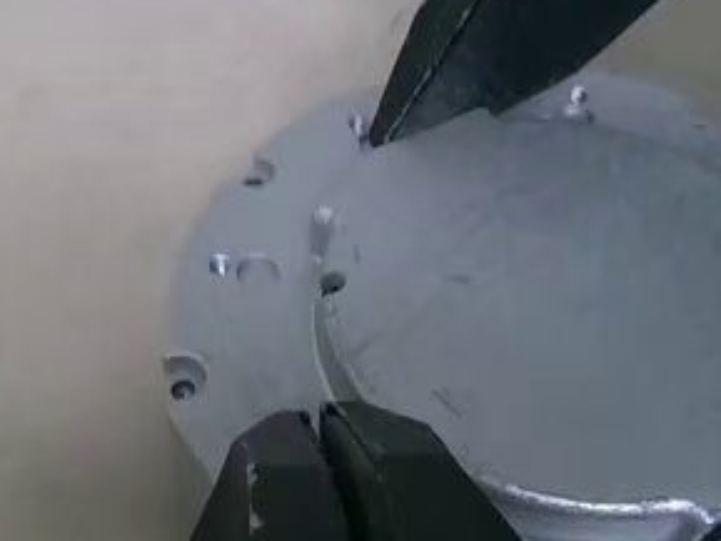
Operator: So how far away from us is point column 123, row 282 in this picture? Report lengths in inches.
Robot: 5.8 in.
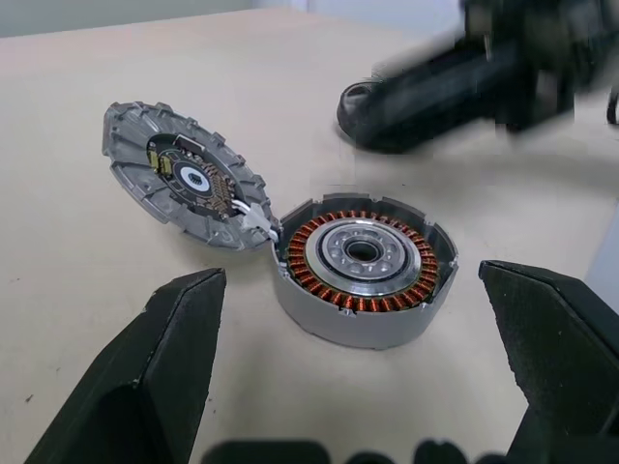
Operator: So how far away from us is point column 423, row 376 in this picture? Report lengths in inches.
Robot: 6.3 in.
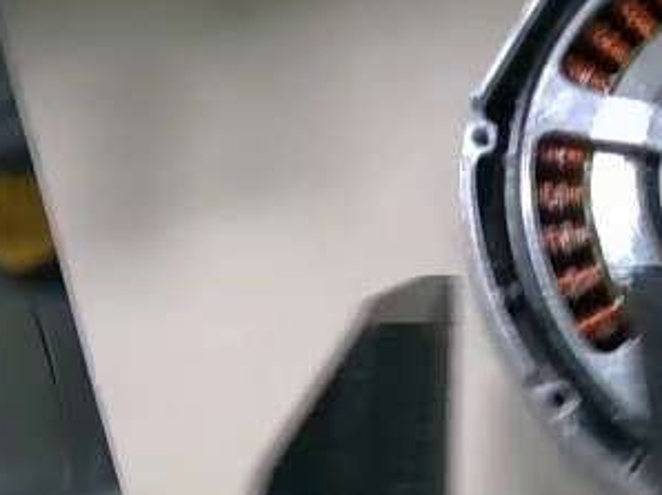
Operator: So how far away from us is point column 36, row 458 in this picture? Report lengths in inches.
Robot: 11.9 in.
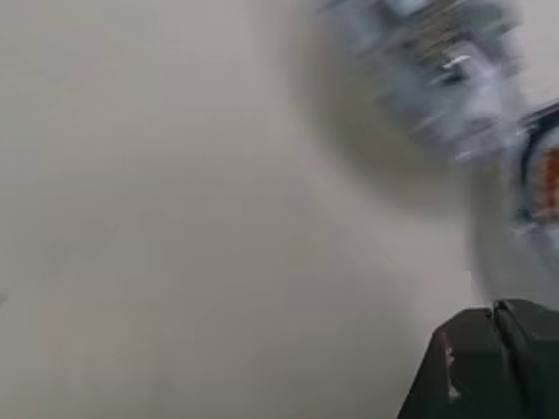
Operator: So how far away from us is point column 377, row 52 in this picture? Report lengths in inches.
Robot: 6.3 in.
